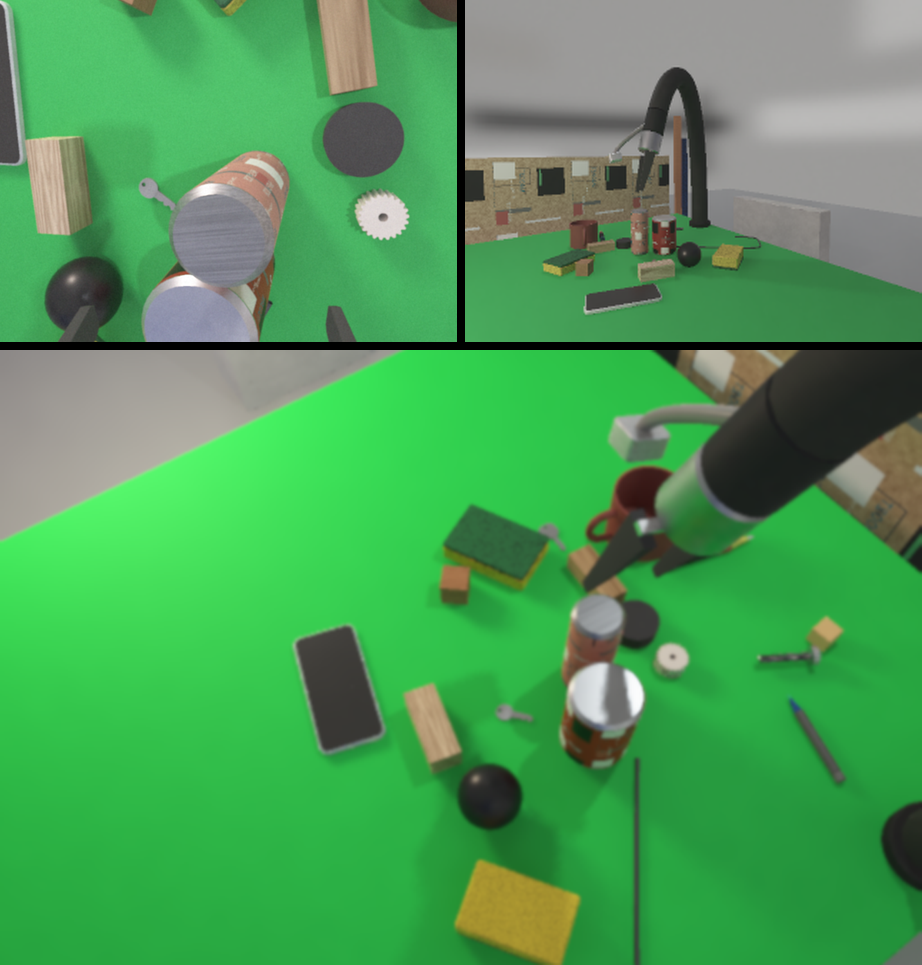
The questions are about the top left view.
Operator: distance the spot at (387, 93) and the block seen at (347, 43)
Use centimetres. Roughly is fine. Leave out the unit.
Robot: 5
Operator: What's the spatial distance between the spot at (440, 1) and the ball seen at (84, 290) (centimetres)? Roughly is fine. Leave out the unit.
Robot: 34
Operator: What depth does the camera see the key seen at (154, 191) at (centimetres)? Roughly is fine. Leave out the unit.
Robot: 31
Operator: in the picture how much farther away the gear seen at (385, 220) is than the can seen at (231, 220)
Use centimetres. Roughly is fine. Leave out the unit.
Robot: 10
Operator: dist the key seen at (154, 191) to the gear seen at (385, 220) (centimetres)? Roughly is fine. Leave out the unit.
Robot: 19
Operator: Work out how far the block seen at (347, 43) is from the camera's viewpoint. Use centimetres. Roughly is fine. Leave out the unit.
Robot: 23
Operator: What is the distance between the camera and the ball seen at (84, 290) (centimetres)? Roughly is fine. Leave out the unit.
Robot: 28
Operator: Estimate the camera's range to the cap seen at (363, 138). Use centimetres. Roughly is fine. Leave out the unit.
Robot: 24
